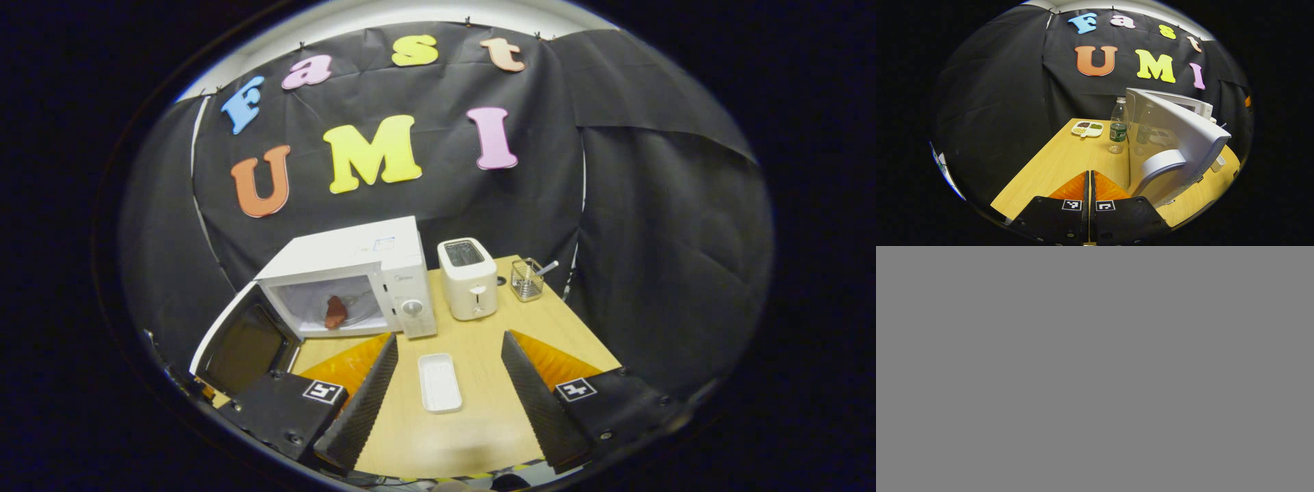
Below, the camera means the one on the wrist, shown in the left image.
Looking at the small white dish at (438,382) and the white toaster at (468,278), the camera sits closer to the small white dish.
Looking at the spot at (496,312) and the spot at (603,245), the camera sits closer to the spot at (496,312).
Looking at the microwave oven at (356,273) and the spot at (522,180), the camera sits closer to the microwave oven at (356,273).
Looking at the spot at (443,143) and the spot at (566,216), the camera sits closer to the spot at (443,143).
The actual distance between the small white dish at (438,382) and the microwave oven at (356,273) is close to 0.312 m.
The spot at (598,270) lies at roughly 0.839 m from the camera.
